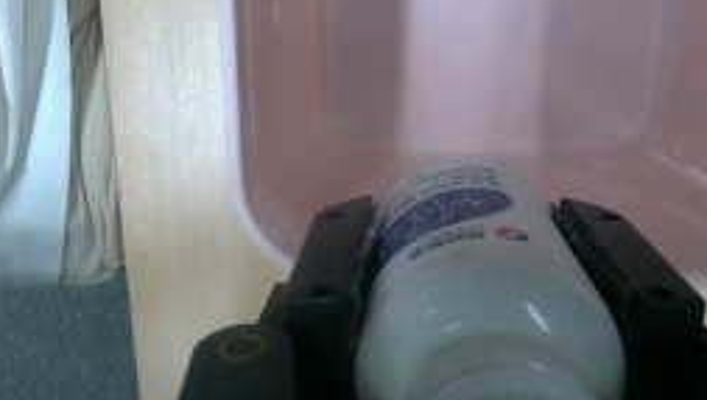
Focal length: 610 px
depth reading for point x=34, y=216: 31.8 cm
Euclidean point x=493, y=88–point x=34, y=216: 23.4 cm
point x=269, y=359 depth from viewpoint: 7.1 cm
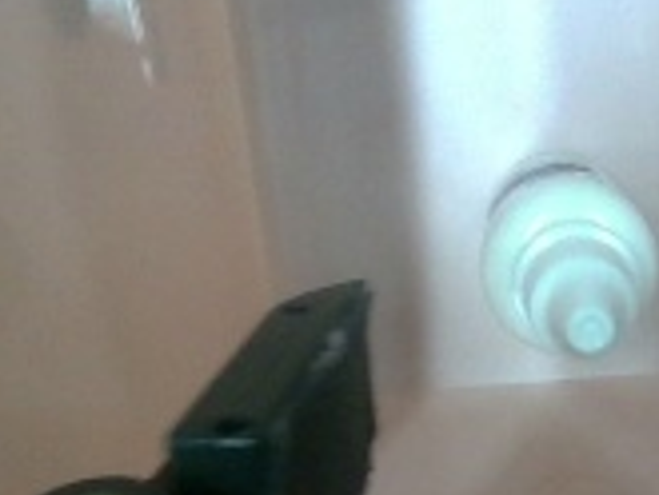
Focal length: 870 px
depth reading for point x=313, y=221: 20.1 cm
Euclidean point x=313, y=221–point x=533, y=425: 7.1 cm
point x=261, y=477 depth from viewpoint: 7.3 cm
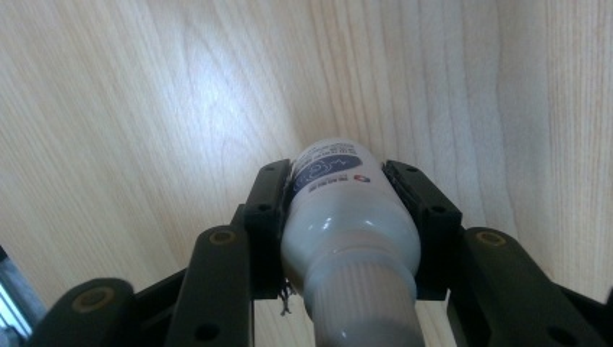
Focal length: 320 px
depth reading for point x=492, y=191: 14.0 cm
Euclidean point x=492, y=191–point x=558, y=112: 4.1 cm
point x=26, y=224 depth from viewpoint: 14.8 cm
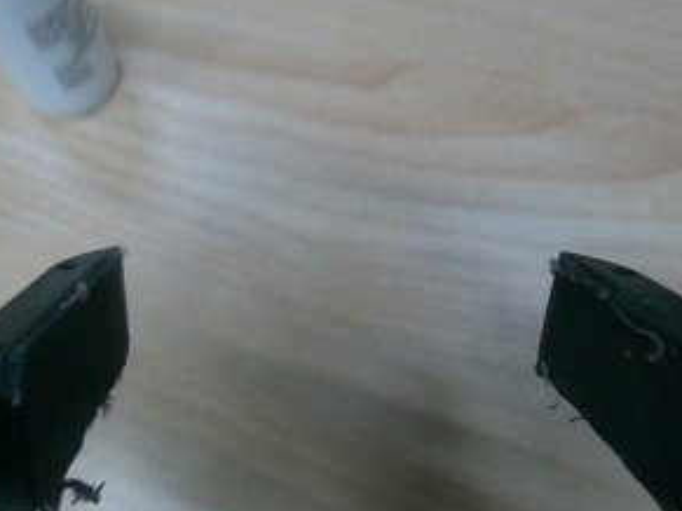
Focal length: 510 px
depth reading for point x=57, y=104: 14.0 cm
Euclidean point x=537, y=319–point x=458, y=202: 3.7 cm
point x=113, y=474 depth from viewpoint: 11.4 cm
